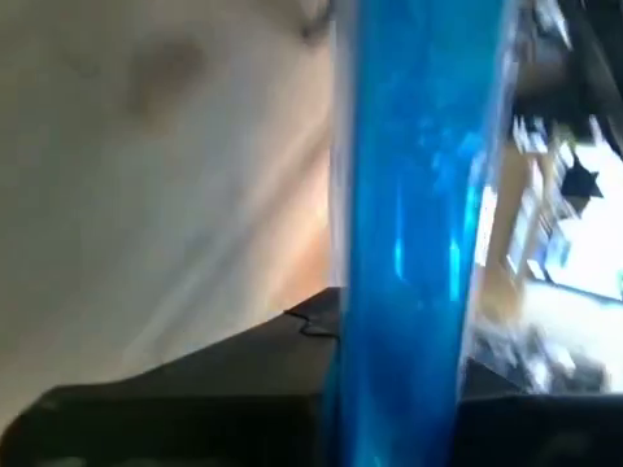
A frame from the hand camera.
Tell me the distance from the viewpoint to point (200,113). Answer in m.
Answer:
0.131 m
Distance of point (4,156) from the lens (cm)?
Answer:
8.9 cm
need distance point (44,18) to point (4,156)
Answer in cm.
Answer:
3.1 cm
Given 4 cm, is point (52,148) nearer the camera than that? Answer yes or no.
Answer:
no
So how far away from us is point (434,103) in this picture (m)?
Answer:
0.049 m
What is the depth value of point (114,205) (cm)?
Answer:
11.4 cm
